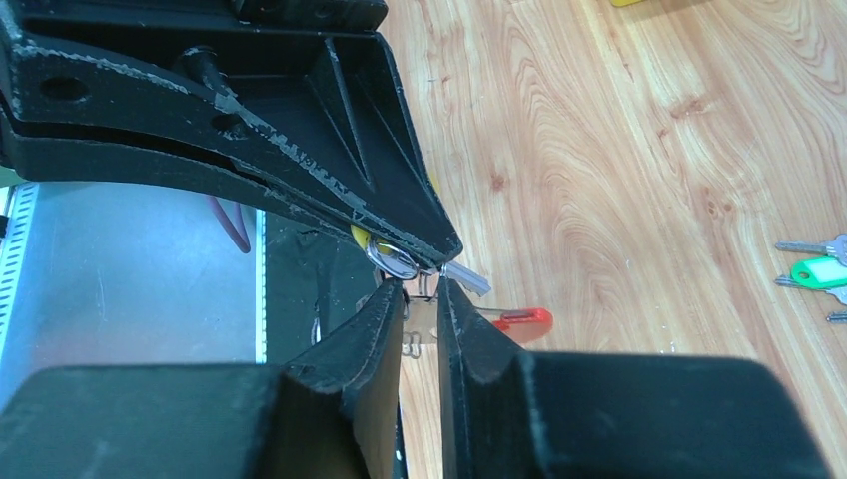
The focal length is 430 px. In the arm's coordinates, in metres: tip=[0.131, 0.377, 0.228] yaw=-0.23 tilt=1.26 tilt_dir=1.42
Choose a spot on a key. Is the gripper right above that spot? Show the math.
Key: pixel (830, 248)
Going straight down, the gripper lands at: (482, 353)
Gap right in the image: about 0.244 m
Gap up in the image: about 0.061 m
Image right, in the arm's axes = (cos(yaw), sin(yaw)) = (cos(-0.23), sin(-0.23)) = (0.974, -0.228)
Image up, in the arm's axes = (-sin(yaw), cos(yaw)) = (0.228, 0.974)
Move = gap right * image right + gap up * image up = 0.244 * (0.974, -0.228) + 0.061 * (0.228, 0.974) = (0.252, 0.004) m
New position = tip + move = (0.131, 0.377) + (0.252, 0.004) = (0.383, 0.381) m
Distance to move = sqrt(0.252^2 + 0.004^2) = 0.252 m
Lined up (within 0.02 m)? 0.252 >= 0.02, so no
